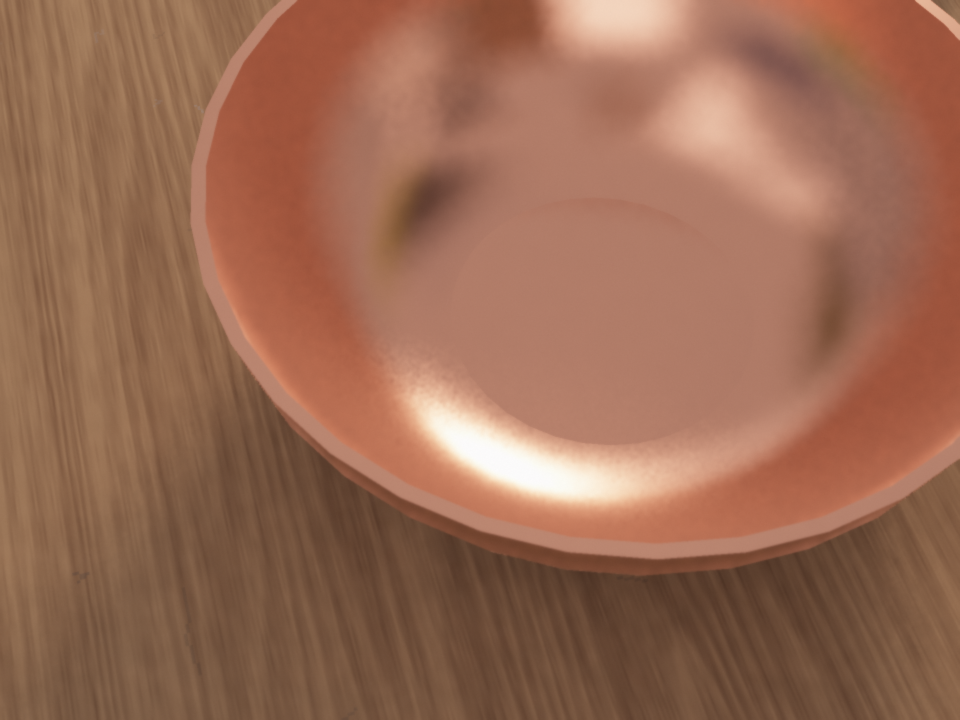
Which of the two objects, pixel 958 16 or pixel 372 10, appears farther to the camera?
pixel 958 16

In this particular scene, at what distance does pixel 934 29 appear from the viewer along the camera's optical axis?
328mm

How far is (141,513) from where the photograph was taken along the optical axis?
317mm

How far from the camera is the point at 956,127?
328 mm

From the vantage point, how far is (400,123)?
0.356 m

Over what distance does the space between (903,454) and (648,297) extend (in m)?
0.080

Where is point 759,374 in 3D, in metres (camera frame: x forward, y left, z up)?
(0.334, -0.065, -0.003)

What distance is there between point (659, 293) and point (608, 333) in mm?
18

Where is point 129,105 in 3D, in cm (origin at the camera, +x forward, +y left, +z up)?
(38.4, 9.4, 6.8)

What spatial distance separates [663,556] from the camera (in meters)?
0.250

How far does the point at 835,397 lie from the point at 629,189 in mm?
79

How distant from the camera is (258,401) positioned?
1.093 ft

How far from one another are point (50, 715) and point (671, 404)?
5.90 inches

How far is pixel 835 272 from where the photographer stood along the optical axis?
344mm

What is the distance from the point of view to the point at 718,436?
1.064 feet

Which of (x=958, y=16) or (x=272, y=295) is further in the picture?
(x=958, y=16)

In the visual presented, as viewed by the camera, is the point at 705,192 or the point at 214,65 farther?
the point at 214,65
